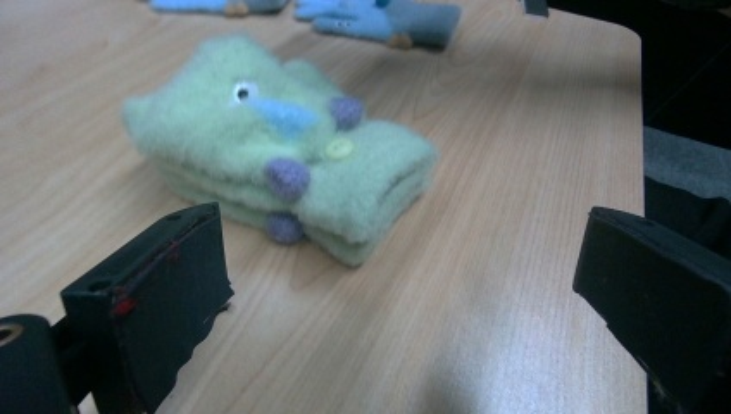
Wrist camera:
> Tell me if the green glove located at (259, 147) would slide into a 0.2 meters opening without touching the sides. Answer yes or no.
yes
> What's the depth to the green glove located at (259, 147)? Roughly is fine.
14 centimeters or so.
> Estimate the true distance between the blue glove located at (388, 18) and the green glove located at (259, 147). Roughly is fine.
Close to 20 centimeters.
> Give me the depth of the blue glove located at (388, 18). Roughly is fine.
I'd estimate 29 centimeters.
